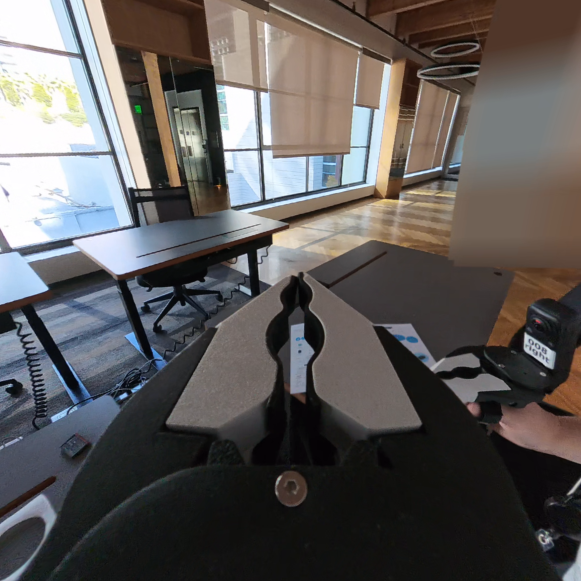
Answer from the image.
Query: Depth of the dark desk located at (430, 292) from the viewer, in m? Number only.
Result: 1.09
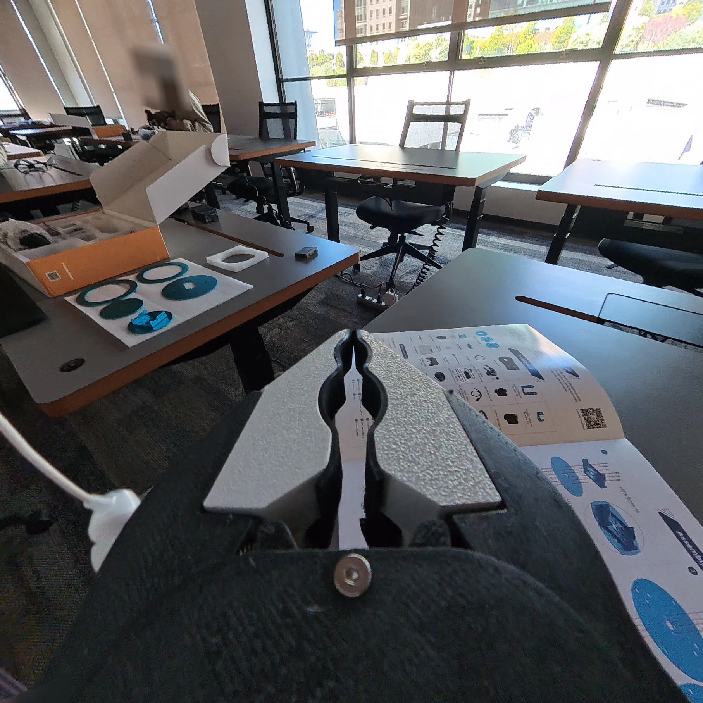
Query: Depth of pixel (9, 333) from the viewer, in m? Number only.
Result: 0.62
